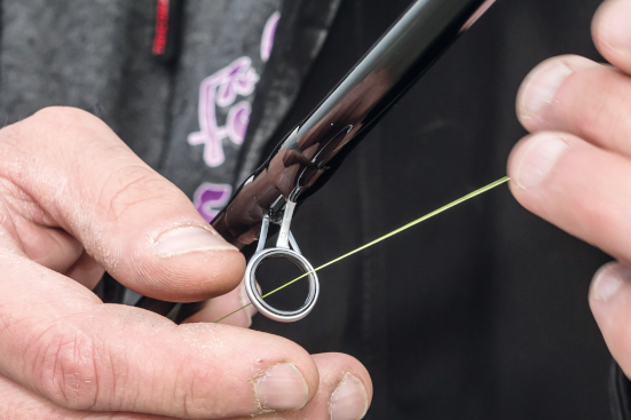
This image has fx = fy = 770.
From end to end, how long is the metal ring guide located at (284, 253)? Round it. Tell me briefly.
Roughly 1 inch.

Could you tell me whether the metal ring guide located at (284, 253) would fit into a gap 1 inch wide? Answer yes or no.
yes

